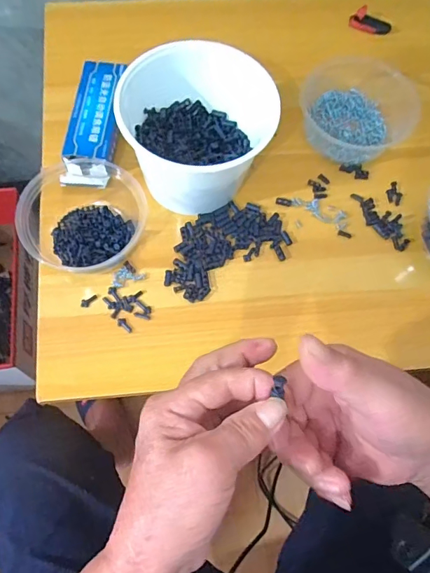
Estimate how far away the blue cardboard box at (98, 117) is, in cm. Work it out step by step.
Edges: (101, 61), (87, 158)
True size: about 12.3 cm
Size in the image = sqrt((101 - 87)^2 + (158 - 61)^2) = 98 px
Focal length: about 430 px
Depth = focal length * true size / size in the image = 430 * 12.3 / 98 = 54.0 cm
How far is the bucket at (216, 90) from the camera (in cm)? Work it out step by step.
Edges: (197, 39), (197, 216)
True size: about 20.0 cm
Size in the image = 216 - 39 = 177 px
Depth = focal length * true size / size in the image = 430 * 20.0 / 177 = 48.6 cm
